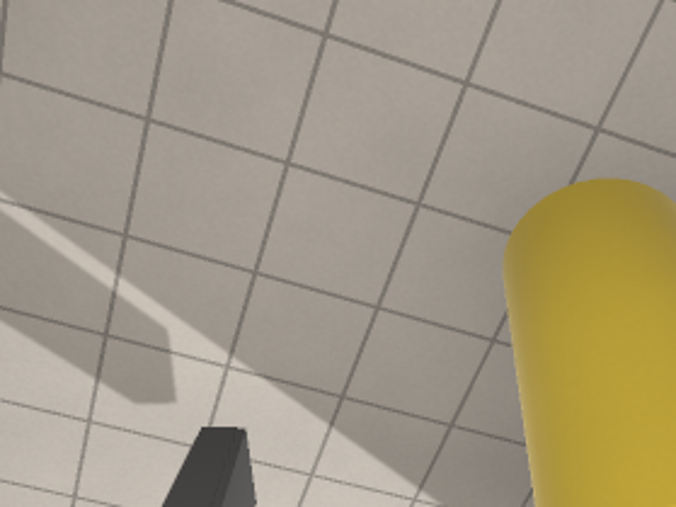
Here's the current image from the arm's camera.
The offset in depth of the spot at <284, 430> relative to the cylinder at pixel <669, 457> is 7.8 cm.
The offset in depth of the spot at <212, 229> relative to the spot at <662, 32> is 2.4 cm.
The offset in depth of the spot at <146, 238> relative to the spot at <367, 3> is 2.3 cm.
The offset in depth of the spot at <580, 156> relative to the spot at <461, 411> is -2.8 cm.
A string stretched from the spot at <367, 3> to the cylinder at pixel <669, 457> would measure 6.7 cm.
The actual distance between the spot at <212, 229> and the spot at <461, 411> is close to 5.4 cm.
